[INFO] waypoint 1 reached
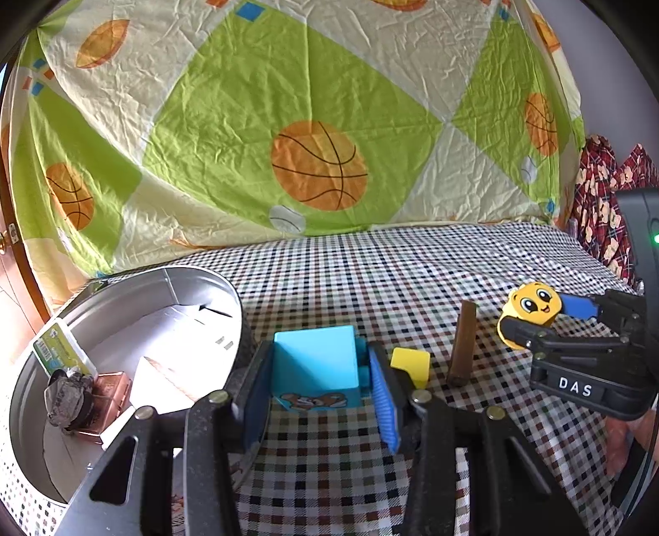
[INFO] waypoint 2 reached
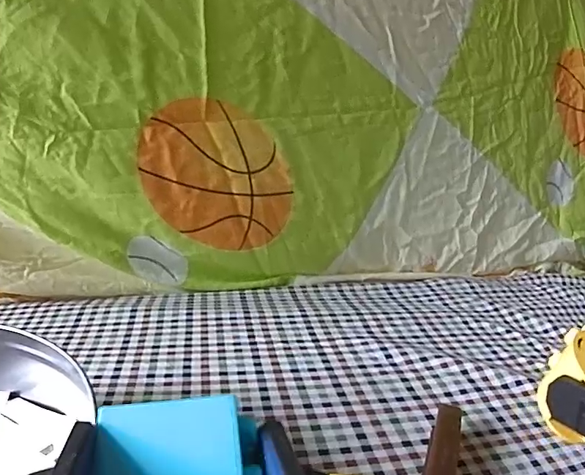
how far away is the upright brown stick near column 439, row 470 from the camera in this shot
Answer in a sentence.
By my estimate, the upright brown stick near column 439, row 470 is 0.197 metres from the camera.
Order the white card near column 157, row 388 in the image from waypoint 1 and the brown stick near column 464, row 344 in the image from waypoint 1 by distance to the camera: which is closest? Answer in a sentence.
Of the white card near column 157, row 388 in the image from waypoint 1 and the brown stick near column 464, row 344 in the image from waypoint 1, the one in front from the camera's view is the white card.
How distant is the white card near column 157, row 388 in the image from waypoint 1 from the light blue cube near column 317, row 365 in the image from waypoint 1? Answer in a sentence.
The 3D distance between the light blue cube near column 317, row 365 in the image from waypoint 1 and the white card near column 157, row 388 in the image from waypoint 1 comes to 0.120 metres.
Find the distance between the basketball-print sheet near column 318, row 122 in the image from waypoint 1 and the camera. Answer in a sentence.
The basketball-print sheet near column 318, row 122 in the image from waypoint 1 has a depth from the camera of 0.356 metres.
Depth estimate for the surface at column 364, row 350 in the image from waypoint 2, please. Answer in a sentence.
The camera is separated from the surface at column 364, row 350 in the image from waypoint 2 by 0.370 metres.
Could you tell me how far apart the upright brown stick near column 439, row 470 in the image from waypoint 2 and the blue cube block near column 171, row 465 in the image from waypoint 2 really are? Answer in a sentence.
The distance separating the upright brown stick near column 439, row 470 in the image from waypoint 2 and the blue cube block near column 171, row 465 in the image from waypoint 2 is roughly 0.161 metres.
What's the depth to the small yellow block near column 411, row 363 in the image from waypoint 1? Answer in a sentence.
From where the picture was taken, the small yellow block near column 411, row 363 in the image from waypoint 1 is about 0.168 metres away.
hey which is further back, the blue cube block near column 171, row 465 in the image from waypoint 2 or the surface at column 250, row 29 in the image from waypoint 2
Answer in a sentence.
Out of the blue cube block near column 171, row 465 in the image from waypoint 2 and the surface at column 250, row 29 in the image from waypoint 2, the one further from the camera is the surface at column 250, row 29 in the image from waypoint 2.
